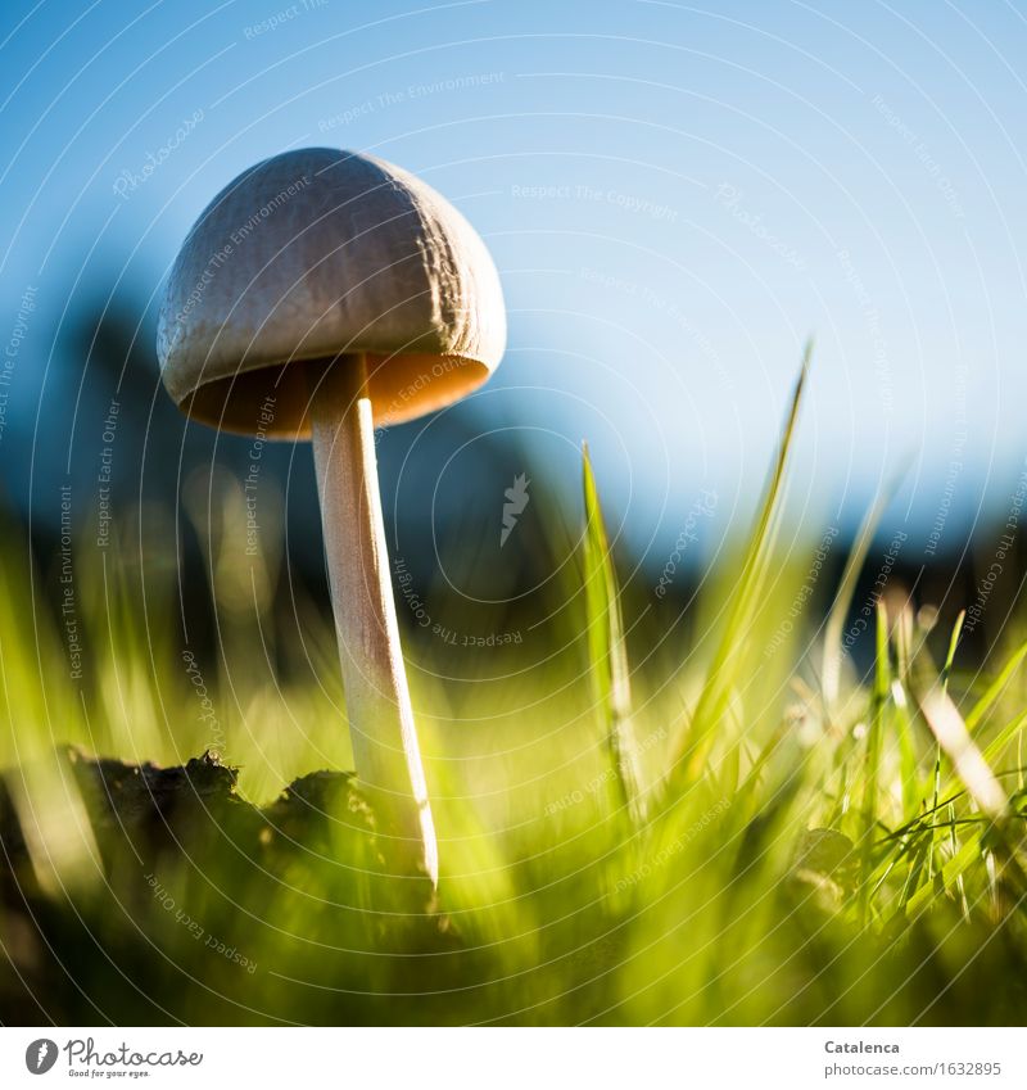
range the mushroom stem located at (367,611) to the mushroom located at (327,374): 3.0 cm
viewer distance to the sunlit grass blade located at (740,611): 13.2 cm
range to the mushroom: 15.3 cm
